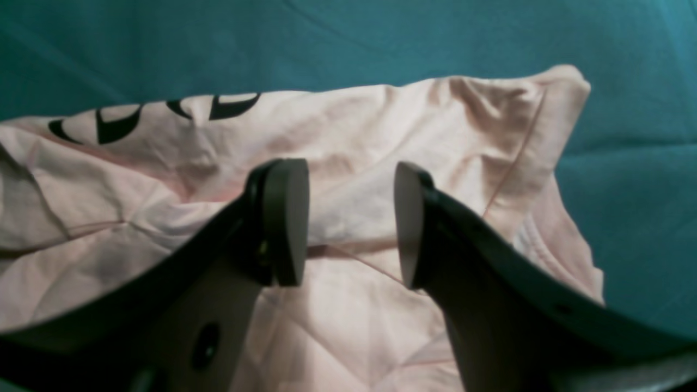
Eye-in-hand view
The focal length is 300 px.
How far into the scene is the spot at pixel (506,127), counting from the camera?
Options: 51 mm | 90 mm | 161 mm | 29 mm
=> 161 mm
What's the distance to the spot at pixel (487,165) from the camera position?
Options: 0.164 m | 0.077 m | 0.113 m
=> 0.164 m
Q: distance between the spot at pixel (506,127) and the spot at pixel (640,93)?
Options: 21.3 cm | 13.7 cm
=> 13.7 cm
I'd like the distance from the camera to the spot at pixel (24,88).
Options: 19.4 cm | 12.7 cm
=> 19.4 cm
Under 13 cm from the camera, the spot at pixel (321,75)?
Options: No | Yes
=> No
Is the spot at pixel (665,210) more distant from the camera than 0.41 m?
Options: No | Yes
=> No
